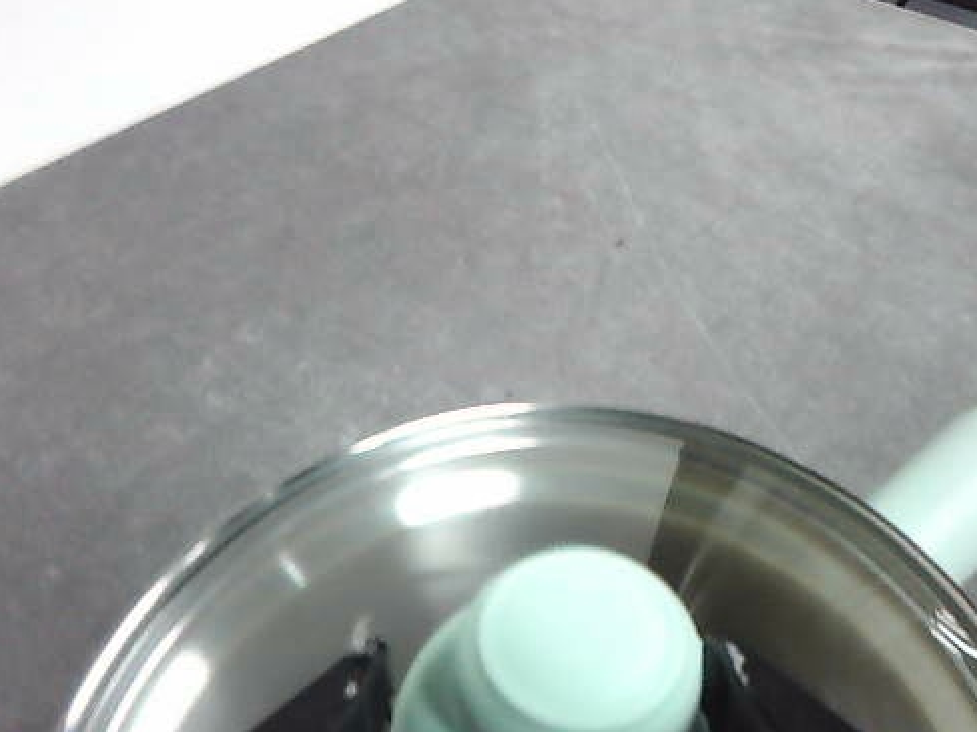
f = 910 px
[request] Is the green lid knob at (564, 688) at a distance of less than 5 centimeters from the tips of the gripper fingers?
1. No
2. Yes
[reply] 2. Yes
